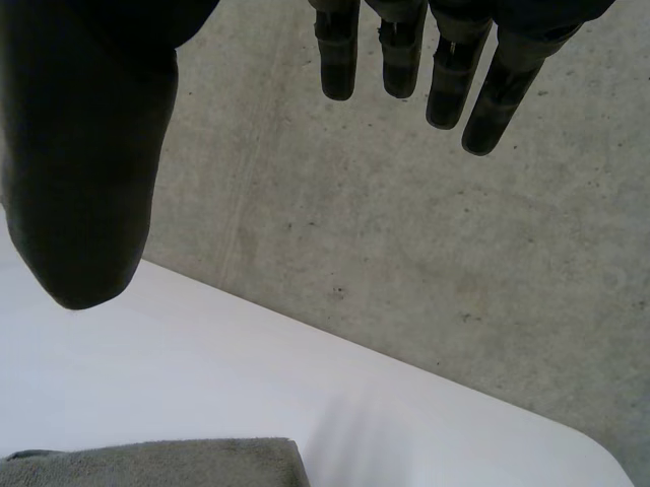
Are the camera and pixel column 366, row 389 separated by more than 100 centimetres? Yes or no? no
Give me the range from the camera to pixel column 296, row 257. ~67.5 centimetres
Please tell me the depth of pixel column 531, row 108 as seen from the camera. ~55.3 centimetres
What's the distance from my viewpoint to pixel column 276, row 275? ~68.9 centimetres
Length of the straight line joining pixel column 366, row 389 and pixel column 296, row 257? ~24.6 centimetres
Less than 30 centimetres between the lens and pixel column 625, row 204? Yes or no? no
